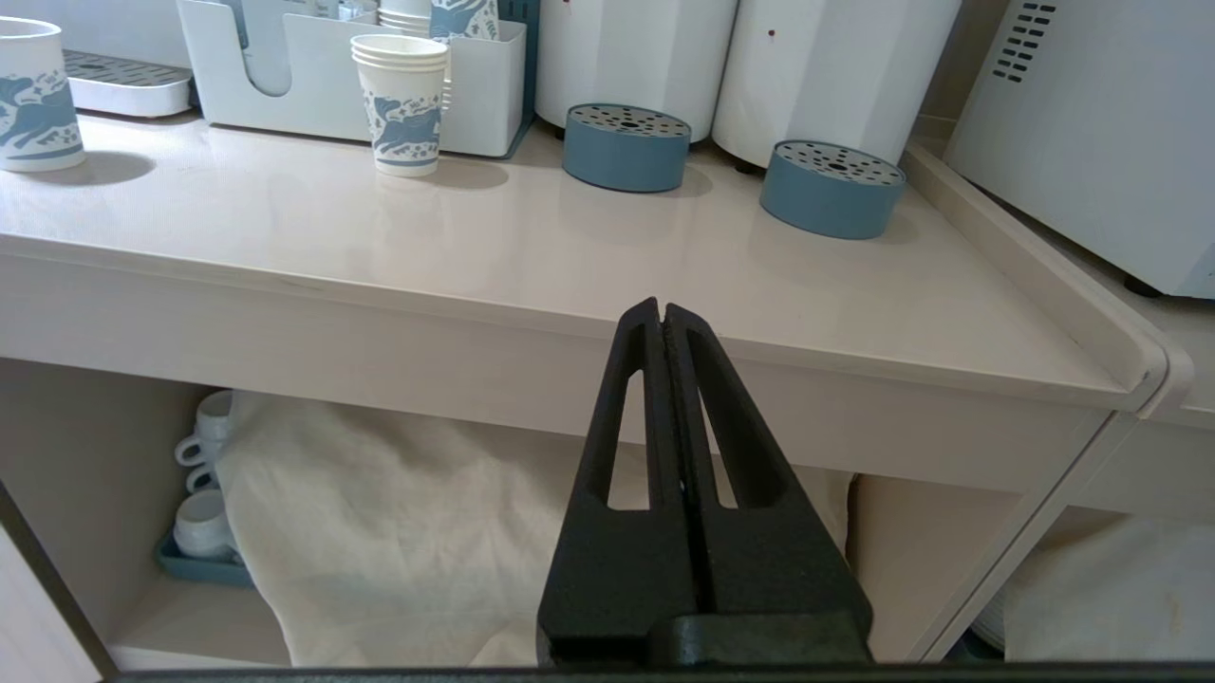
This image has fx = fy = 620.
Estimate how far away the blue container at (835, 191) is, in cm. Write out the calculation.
Real size ≈ 11.3 cm
Edges: (766, 174), (894, 206)
Size in the image = √((894 − 766)² + (206 − 174)²) = 132 px
Depth = focal length × real size / size in the image = 620 × 11.3 / 132 = 53.1 cm
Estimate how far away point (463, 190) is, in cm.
52.2
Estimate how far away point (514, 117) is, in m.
0.608
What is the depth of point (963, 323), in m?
0.430
